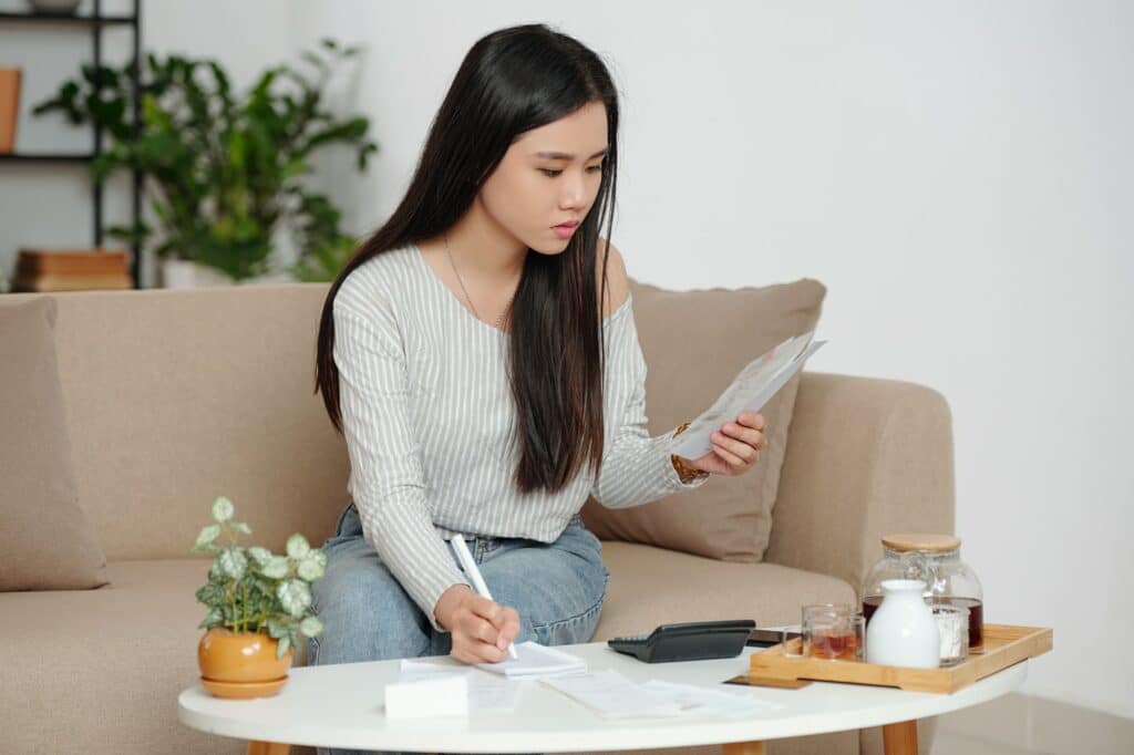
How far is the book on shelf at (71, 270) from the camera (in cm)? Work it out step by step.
Edges: (13, 270), (130, 270)
Physical size: about 30.9 cm
Size in the image = 130 - 13 = 117 px
Focal length: about 3110 px
Distance from the camera = focal length * physical size / size in the image = 3110 * 30.9 / 117 = 821.4 cm
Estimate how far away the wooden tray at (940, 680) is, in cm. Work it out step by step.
Edges: (747, 672), (1050, 650)
Physical size: about 33.4 cm
Size in the image = sqrt((1050 - 747)^2 + (672 - 650)^2) = 304 px
Distance from the camera = focal length * physical size / size in the image = 3110 * 33.4 / 304 = 341.7 cm
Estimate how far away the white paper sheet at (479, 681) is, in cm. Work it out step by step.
Edges: (399, 665), (517, 701)
Physical size: about 13.4 cm
Size in the image = sqrt((517 - 399)^2 + (701 - 665)^2) = 123 px
Distance from the camera = focal length * physical size / size in the image = 3110 * 13.4 / 123 = 338.8 cm
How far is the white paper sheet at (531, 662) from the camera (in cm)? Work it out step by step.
Edges: (478, 667), (584, 660)
Physical size: about 11.8 cm
Size in the image = sqrt((584 - 478)^2 + (667 - 660)^2) = 106 px
Distance from the camera = focal length * physical size / size in the image = 3110 * 11.8 / 106 = 346.2 cm
